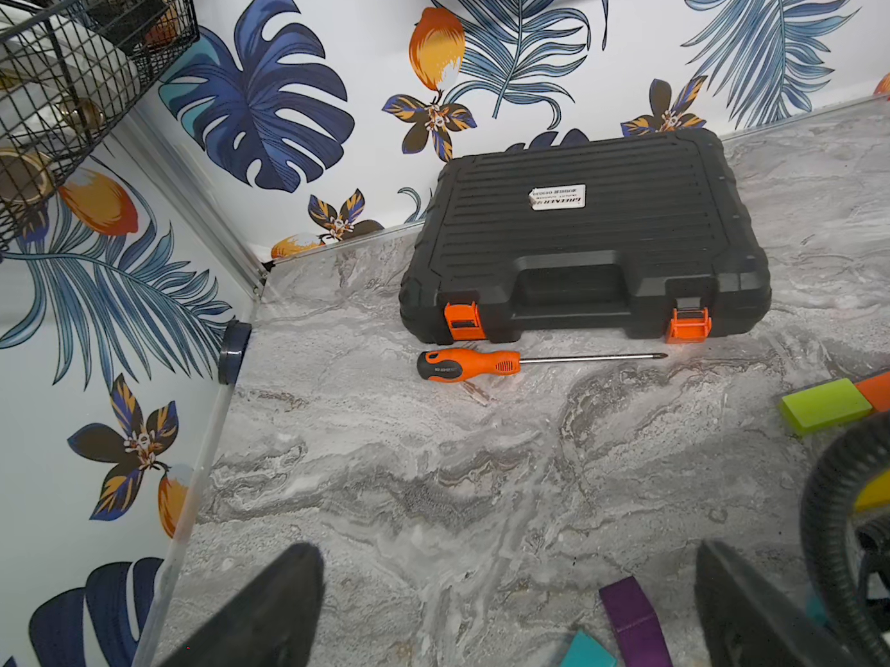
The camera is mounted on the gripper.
From the end effector fingertips to the lime brick at 828,405 it is 38.0 cm.
In the gripper's forward direction, the gap from the tips to the screwdriver measures 32.0 cm.
The TCP must translate sideways to align with the screwdriver, by 5.9 cm left.
